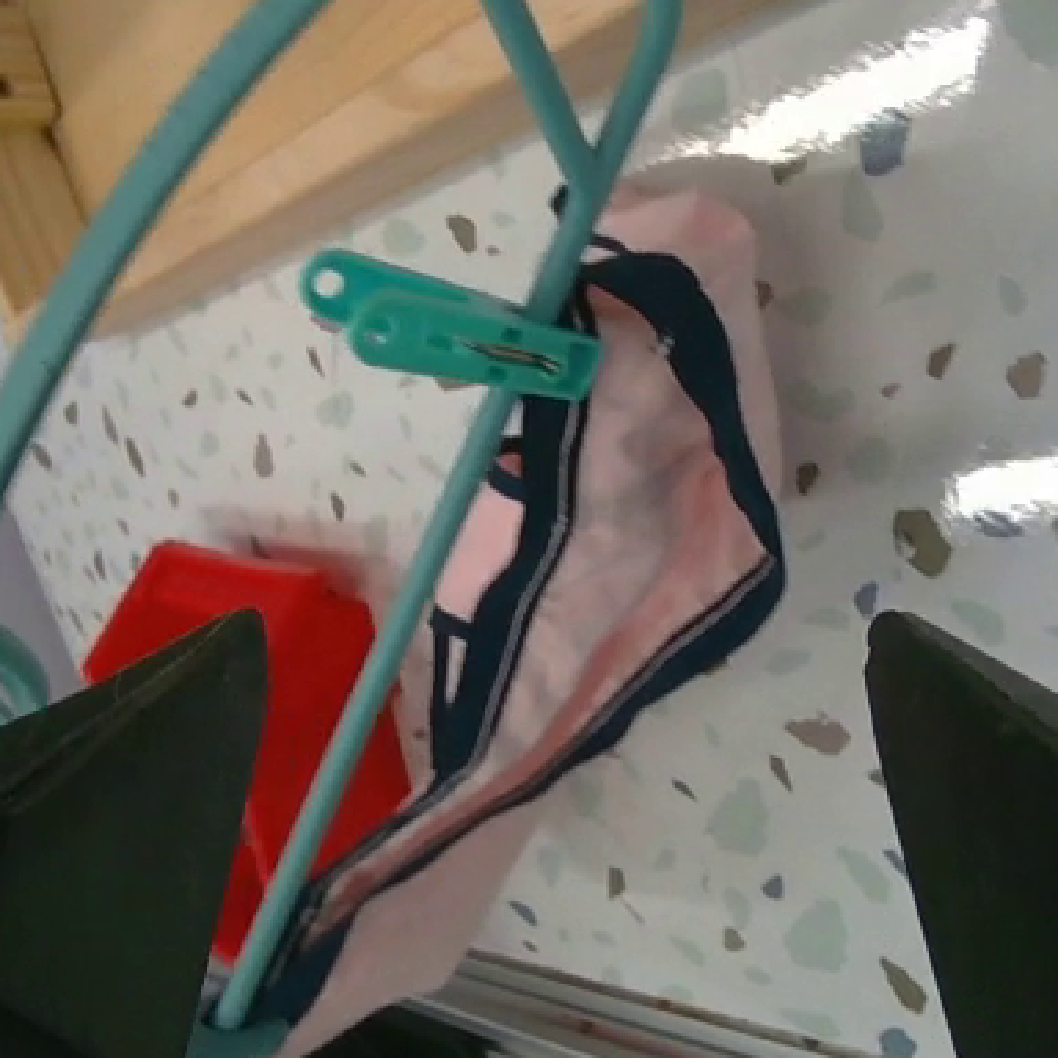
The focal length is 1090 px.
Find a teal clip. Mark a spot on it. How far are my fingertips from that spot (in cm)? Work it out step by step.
Where the fingertips would meet: at (565, 640), depth ≈ 14.9 cm
Teal clip: at (409, 320), depth ≈ 17.7 cm
Forward = object depth - fingertip depth = 17.7 - 14.9 = 2.8 cm
Right of the fingertips ≈ -2.6 cm
Down from the fingertips ≈ -4.9 cm
Total distance = sqrt(forward^2 + right^2 + down^2) = sqrt(2.8^2 + (-2.6)^2 + (-4.9)^2) = 6.2 cm
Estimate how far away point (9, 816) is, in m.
0.082
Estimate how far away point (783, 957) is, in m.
0.360
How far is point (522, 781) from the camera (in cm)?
25.7
